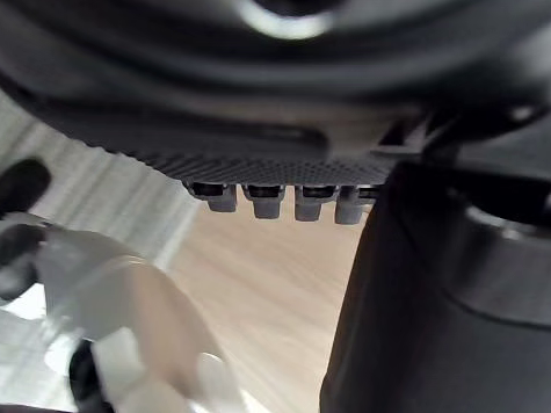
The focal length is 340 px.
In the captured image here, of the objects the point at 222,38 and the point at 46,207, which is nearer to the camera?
the point at 222,38

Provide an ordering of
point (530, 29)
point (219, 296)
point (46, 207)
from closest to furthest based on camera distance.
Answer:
point (530, 29), point (46, 207), point (219, 296)

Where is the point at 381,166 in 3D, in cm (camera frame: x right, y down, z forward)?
(1.9, -0.7, 6.3)

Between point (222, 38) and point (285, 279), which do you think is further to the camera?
point (285, 279)

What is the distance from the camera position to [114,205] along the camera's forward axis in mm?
748

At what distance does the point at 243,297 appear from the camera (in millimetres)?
760

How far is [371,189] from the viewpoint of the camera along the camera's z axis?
0.325 ft

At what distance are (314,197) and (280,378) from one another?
0.644m

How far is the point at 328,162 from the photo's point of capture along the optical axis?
0.063 metres

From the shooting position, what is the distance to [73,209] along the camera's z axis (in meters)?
0.684

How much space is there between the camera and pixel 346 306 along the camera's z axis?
0.210 feet

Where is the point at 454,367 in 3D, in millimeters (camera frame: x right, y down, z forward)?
(25, 22, 44)

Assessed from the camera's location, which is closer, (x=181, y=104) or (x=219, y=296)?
(x=181, y=104)

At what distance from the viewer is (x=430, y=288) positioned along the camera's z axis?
45mm

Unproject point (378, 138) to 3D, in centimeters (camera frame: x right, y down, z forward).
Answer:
(1.6, -1.0, 5.4)

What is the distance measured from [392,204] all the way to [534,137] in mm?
20

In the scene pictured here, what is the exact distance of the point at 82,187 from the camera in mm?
685

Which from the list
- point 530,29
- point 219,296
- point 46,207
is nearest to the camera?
point 530,29

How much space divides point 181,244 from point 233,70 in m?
0.914

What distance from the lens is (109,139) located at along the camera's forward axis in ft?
0.214

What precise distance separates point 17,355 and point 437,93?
0.898 meters

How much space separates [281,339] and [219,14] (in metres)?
0.704
